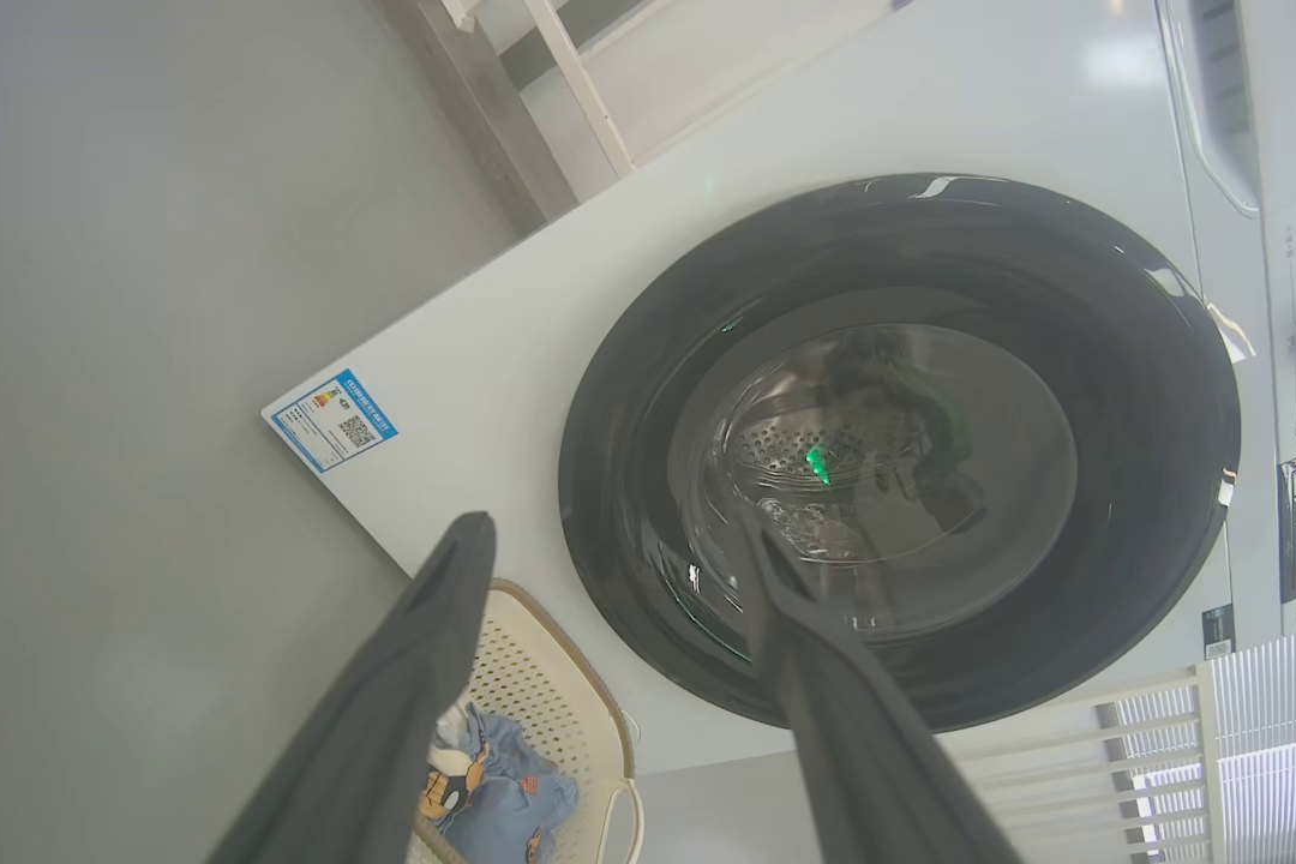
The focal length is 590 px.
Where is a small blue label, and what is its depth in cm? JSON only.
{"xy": [336, 424], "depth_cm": 51.5}
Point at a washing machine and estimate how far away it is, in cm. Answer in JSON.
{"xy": [966, 319], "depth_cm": 39.4}
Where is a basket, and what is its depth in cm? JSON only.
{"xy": [534, 685], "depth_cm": 63.6}
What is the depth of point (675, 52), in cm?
109.5
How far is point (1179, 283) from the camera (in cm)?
33.3
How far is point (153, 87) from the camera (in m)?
0.58
